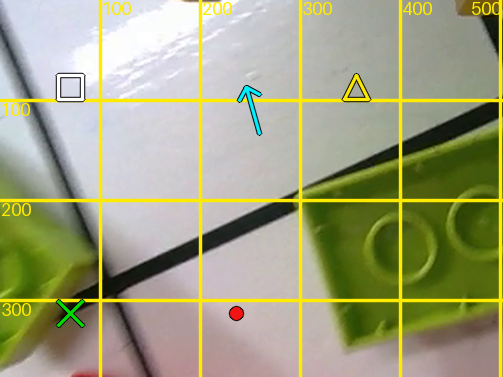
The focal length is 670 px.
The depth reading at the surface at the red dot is 147 millimeters.
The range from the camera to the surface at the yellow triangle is 136 millimeters.
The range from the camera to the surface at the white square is 159 millimeters.
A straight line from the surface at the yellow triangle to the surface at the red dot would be 55 millimeters long.
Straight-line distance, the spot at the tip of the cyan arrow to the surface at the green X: 67 millimeters.
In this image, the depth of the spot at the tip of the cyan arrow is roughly 144 millimeters.
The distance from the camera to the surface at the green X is 161 millimeters.
